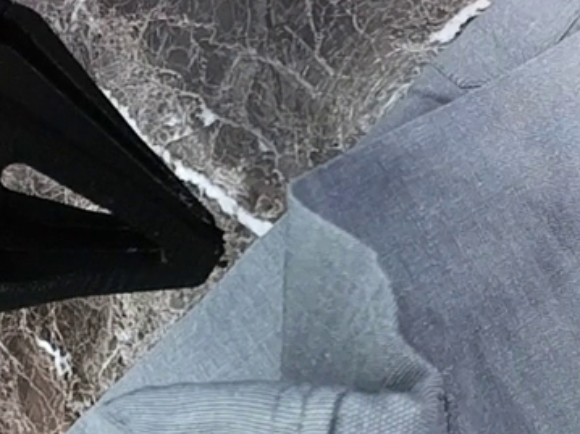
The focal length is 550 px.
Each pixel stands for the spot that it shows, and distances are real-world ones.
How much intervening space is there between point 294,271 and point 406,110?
65 mm

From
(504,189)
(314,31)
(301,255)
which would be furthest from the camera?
(314,31)

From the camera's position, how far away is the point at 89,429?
0.704 feet

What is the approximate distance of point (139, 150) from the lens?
0.416 feet

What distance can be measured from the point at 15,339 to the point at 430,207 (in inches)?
8.69

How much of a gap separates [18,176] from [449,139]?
0.771ft

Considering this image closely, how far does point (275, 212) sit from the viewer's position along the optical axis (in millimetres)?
202

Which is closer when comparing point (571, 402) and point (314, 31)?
point (571, 402)

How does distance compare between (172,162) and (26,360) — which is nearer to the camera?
(172,162)

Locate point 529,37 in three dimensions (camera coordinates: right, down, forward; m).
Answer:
(0.077, -0.057, 0.160)

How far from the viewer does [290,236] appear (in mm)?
188

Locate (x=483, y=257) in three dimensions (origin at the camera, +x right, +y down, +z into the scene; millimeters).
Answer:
(56, 12, 154)

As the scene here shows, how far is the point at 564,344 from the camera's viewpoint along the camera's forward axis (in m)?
0.136

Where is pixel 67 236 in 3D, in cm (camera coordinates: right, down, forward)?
(-5.7, 0.5, 13.4)

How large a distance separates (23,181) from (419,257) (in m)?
0.223

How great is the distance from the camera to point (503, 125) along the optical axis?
0.157 metres

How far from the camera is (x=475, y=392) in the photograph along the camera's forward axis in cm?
14.5

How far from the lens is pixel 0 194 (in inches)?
5.33

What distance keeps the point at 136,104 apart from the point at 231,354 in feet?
0.419

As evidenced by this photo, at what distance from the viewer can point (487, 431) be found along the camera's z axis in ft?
0.461

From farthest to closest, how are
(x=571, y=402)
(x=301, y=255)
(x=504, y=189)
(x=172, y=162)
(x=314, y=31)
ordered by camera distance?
(x=172, y=162)
(x=314, y=31)
(x=301, y=255)
(x=504, y=189)
(x=571, y=402)

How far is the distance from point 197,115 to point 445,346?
13.8cm
